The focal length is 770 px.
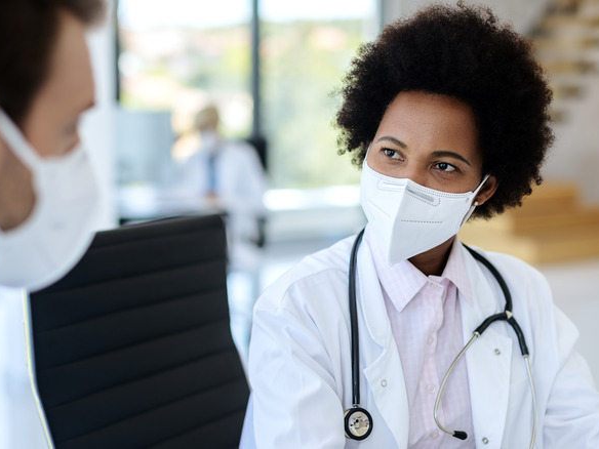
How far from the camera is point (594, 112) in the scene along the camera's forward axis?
688cm

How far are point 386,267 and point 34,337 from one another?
23.3 inches

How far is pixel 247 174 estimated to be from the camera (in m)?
4.51

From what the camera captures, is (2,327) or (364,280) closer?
(364,280)

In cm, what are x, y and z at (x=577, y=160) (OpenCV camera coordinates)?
(250, -57, 693)

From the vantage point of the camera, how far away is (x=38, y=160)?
0.80 meters

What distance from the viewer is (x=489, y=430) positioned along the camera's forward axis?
3.98ft

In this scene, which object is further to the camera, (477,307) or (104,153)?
(104,153)

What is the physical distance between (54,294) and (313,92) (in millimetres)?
5840

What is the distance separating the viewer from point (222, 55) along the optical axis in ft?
21.3

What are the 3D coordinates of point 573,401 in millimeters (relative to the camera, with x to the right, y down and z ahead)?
(457, 294, 1286)

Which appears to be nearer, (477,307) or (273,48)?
(477,307)

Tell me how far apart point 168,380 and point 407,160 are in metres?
0.61

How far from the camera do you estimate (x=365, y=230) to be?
1332 millimetres

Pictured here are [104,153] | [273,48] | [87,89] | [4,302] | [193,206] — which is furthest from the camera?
[273,48]

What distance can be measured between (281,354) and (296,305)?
0.09 metres

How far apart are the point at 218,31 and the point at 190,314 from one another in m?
5.27

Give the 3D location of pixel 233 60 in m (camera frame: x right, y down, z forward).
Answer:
(-0.56, -1.39, 6.54)

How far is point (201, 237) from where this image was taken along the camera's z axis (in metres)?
1.51

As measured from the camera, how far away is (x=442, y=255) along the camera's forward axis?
1.38 meters

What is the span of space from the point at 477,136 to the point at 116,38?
16.7ft

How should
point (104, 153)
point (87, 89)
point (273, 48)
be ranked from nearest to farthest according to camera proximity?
point (87, 89) < point (104, 153) < point (273, 48)

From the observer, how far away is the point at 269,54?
6662 millimetres
